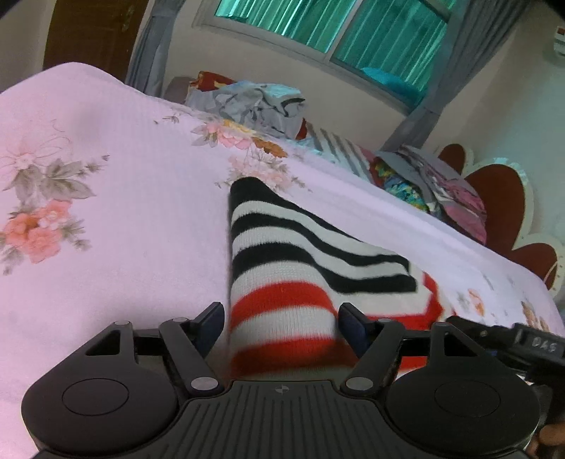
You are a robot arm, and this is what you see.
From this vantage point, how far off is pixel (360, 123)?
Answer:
163.9 centimeters
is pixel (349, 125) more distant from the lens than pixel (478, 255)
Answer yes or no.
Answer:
yes
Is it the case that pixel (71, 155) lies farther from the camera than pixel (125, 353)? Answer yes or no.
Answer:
yes
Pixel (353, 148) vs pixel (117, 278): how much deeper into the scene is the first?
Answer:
145.5 centimeters
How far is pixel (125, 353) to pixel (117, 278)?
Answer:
10.0 centimeters
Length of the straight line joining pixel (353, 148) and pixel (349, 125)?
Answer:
18.9 centimeters
